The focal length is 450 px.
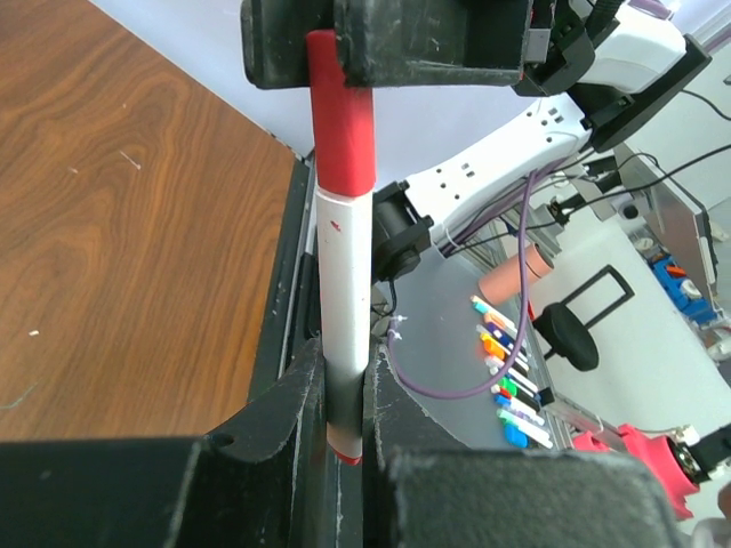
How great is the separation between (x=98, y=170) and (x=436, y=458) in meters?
0.467

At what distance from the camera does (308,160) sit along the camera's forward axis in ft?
2.401

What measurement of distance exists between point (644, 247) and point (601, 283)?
0.644 m

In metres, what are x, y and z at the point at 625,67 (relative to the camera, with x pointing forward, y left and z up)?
(0.359, -0.206, 0.171)

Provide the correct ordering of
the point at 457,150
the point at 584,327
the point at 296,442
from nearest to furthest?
the point at 296,442
the point at 457,150
the point at 584,327

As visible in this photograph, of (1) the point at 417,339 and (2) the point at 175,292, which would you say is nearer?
(2) the point at 175,292

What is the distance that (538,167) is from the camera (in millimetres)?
464

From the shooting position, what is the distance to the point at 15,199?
13.26 inches

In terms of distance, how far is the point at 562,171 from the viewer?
0.770 metres

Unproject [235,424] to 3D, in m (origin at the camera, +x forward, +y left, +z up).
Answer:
(0.081, 0.025, -0.027)

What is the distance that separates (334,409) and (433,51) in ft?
0.301

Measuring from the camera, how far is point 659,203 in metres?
0.726

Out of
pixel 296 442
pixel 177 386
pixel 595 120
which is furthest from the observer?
pixel 595 120

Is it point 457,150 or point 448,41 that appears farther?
point 457,150

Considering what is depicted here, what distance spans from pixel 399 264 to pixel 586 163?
0.521 meters

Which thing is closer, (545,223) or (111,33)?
(111,33)

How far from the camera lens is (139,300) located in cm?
36.2

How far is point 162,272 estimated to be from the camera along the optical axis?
15.55 inches

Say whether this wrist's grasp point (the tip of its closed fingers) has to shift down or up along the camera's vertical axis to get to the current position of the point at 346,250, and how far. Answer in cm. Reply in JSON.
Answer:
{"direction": "up", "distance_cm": 3.0}

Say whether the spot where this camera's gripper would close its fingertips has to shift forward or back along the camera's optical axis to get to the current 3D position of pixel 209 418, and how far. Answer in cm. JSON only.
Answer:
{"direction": "forward", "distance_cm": 20.0}

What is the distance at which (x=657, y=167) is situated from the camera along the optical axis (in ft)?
2.353

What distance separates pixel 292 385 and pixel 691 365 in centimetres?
242.8

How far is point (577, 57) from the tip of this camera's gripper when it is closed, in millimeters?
215

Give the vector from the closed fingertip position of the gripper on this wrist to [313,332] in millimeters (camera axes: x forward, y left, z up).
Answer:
(326, 55, -34)

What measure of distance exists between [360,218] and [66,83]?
492 mm

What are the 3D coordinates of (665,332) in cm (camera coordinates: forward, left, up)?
(214.5, -142.4, -26.8)

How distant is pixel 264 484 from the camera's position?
6.2cm
